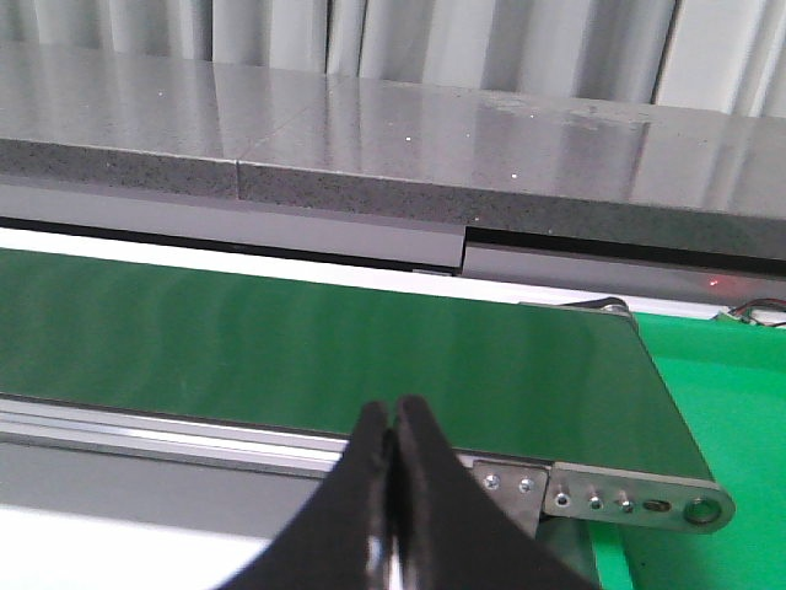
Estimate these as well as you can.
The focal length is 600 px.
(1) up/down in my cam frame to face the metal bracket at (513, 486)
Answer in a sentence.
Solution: Aiming the end effector at the metal bracket at (513, 486) requires, in the camera image, a move down.
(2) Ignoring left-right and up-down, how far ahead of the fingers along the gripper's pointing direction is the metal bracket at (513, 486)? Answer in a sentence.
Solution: The along-axis distance from the fingertips to the metal bracket at (513, 486) works out to 5.1 in.
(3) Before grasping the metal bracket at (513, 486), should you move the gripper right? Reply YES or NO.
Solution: YES
